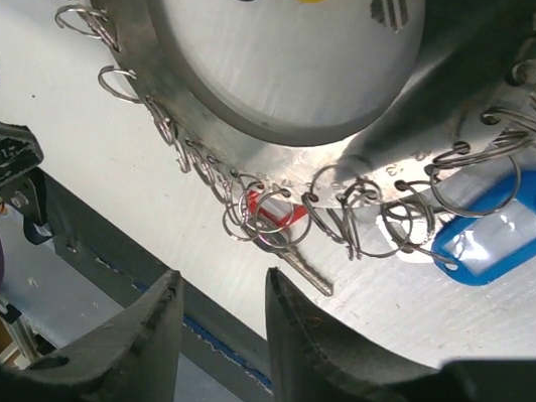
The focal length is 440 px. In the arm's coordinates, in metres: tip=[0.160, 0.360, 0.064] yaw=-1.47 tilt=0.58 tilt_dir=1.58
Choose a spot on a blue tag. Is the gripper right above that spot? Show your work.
Blue tag: pixel (492, 243)
Spot straight below the gripper: (284, 200)
Gap right in the picture: about 0.070 m
Gap up in the picture: about 0.020 m (measured parallel to the ground, though from here the point appears below the landing spot)
Picture right, in the arm's axes = (cos(yaw), sin(yaw)) = (cos(-1.47), sin(-1.47)) = (0.101, -0.995)
Picture up, in the arm's axes = (-sin(yaw), cos(yaw)) = (0.995, 0.101)
Move = gap right * picture right + gap up * picture up = 0.070 * (0.101, -0.995) + 0.020 * (0.995, 0.101) = (0.027, -0.068) m
New position = tip + move = (0.160, 0.360) + (0.027, -0.068) = (0.187, 0.292) m
Distance to move = sqrt(0.027^2 + (-0.068)^2) = 0.073 m
Lined up (within 0.02 m)? 0.073 >= 0.02, so no
